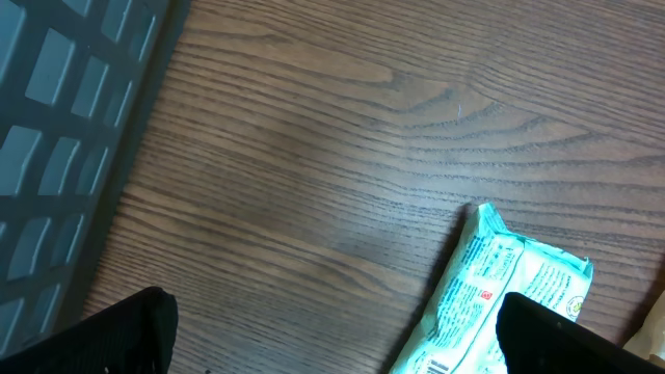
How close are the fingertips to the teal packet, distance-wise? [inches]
5.0 in

